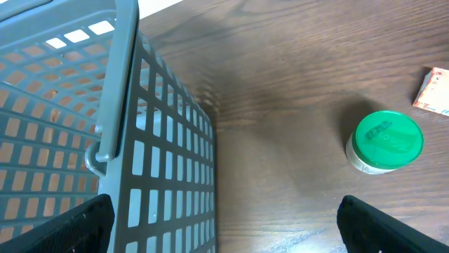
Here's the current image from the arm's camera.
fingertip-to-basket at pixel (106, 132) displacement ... 6.8 centimeters to the left; 1.2 centimeters up; 4.5 centimeters forward.
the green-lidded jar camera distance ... 25.1 centimeters.
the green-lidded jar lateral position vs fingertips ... 17.8 centimeters to the right.
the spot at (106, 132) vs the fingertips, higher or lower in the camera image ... Higher.
